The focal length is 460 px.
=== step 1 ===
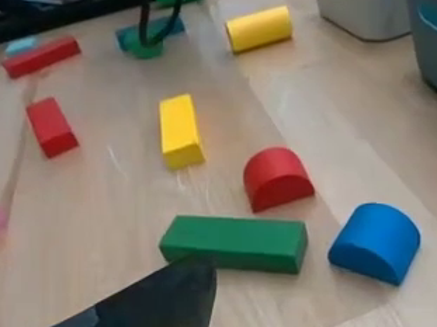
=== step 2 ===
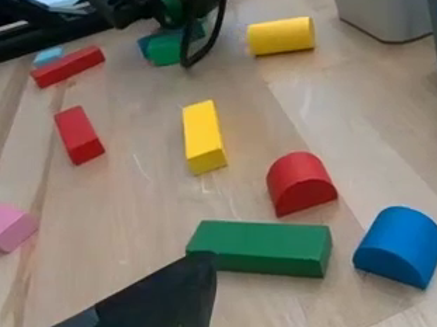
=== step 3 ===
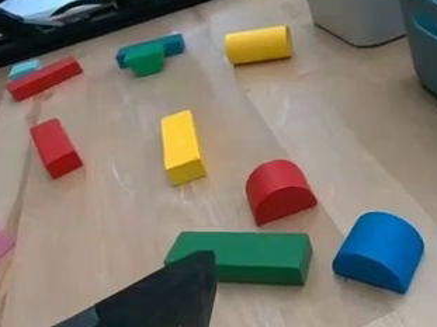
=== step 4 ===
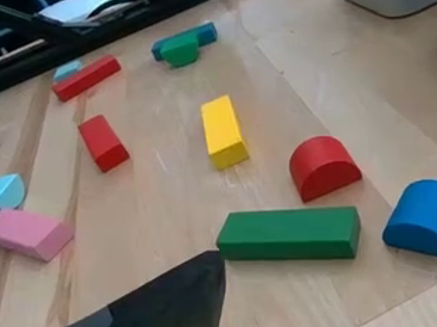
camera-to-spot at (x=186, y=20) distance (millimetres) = 619
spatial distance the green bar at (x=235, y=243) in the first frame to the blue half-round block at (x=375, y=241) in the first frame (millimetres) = 70
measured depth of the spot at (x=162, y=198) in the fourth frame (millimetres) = 323
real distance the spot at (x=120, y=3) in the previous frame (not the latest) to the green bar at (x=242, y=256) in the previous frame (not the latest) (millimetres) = 518
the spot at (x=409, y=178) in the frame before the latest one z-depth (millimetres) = 252
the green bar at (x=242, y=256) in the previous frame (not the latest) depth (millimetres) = 229
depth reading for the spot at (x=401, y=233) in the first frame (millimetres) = 198
